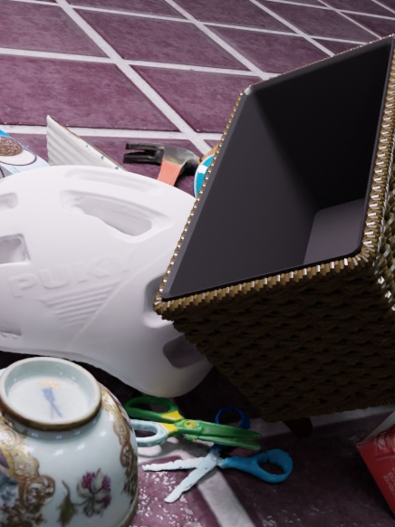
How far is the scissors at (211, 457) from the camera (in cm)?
70.0
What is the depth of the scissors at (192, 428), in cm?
69.4
